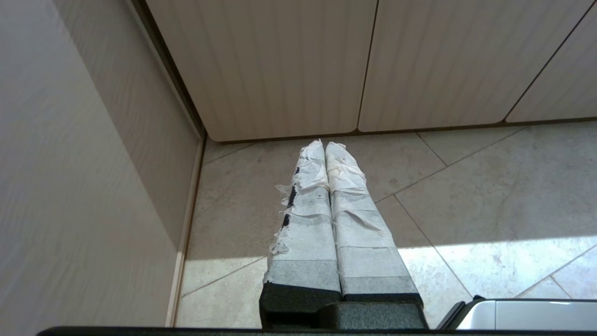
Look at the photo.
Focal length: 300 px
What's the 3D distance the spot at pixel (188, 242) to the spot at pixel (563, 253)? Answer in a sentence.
The distance is about 90.6 cm.

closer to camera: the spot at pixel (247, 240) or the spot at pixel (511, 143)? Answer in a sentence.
The spot at pixel (247, 240) is closer.

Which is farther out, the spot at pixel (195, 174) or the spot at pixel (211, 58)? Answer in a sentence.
The spot at pixel (195, 174) is the more distant one.

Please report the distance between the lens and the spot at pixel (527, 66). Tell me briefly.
Roughly 69.8 cm from the viewpoint.

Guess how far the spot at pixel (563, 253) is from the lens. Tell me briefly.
About 70.8 cm from the camera.

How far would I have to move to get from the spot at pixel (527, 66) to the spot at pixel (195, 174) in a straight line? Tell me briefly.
About 87.3 cm.

